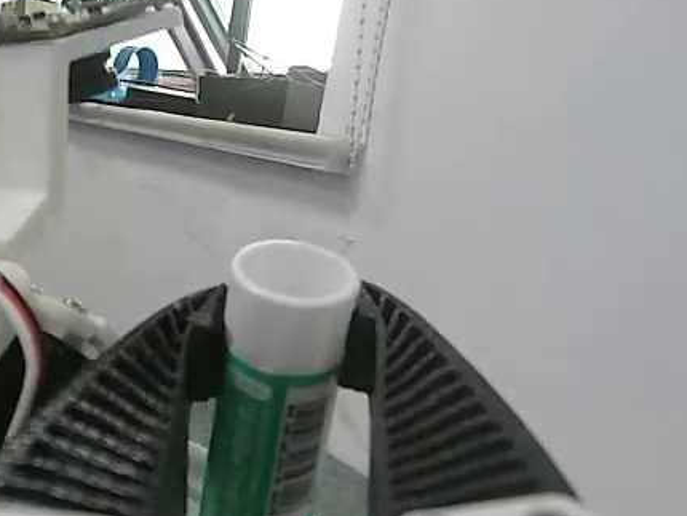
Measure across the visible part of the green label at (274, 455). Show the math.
Real size ≈ 1.8 cm
Edge pixels: (211, 444), (316, 463)
Size in pixels = sqrt((316 - 211)^2 + (463 - 444)^2) = 107 px
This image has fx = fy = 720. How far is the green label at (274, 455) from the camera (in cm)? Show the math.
Distance from the camera = focal length * real size / size in pixels = 720 * 1.8 / 107 = 12.1 cm
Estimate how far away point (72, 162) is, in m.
0.964
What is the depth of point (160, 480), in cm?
8.4
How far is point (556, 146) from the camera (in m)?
0.472
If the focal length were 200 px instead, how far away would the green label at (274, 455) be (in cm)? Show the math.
Distance from the camera = focal length * real size / size in pixels = 200 * 1.8 / 107 = 3.4 cm
